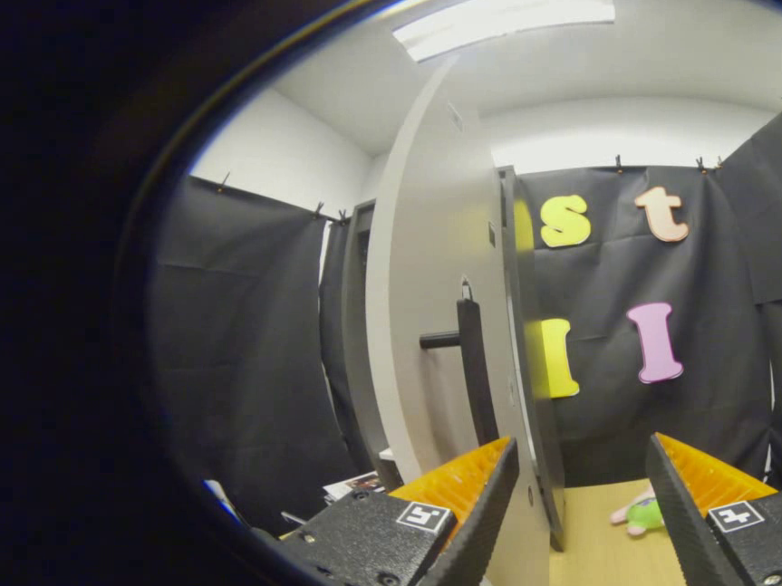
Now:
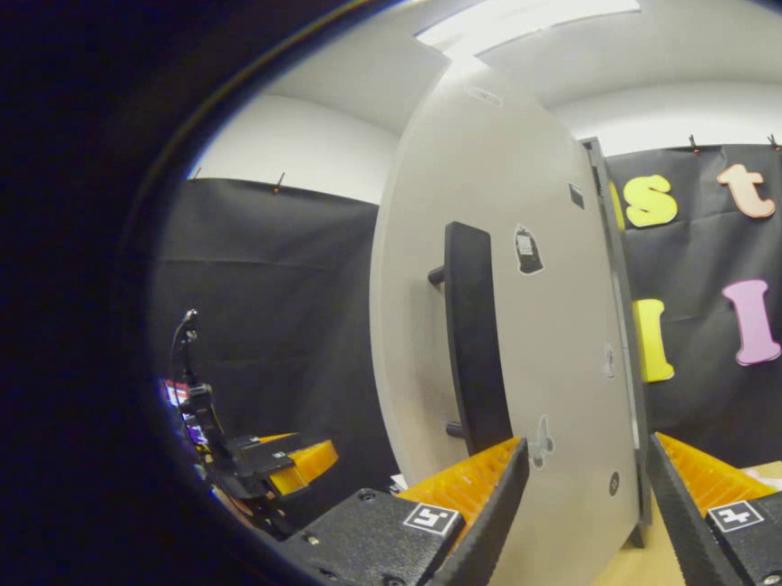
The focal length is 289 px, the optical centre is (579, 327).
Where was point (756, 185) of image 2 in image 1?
[672, 209]
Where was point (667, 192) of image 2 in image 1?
[583, 213]
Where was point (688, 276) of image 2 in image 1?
[595, 297]
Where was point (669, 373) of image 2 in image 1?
[574, 389]
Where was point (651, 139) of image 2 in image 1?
[577, 156]
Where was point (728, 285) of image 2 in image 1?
[633, 307]
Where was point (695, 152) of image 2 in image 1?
[618, 173]
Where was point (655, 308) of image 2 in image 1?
[561, 327]
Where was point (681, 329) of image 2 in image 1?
[588, 347]
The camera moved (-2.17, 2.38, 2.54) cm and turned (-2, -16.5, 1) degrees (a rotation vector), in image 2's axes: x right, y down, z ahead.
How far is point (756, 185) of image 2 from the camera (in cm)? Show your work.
Same point in image 1: (672, 209)
Lens distortion: too large to triangulate
Depth by eye ≈ 54.7 cm
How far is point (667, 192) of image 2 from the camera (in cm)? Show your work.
Same point in image 1: (583, 213)
Lens distortion: too large to triangulate
Depth by eye ≈ 63.6 cm
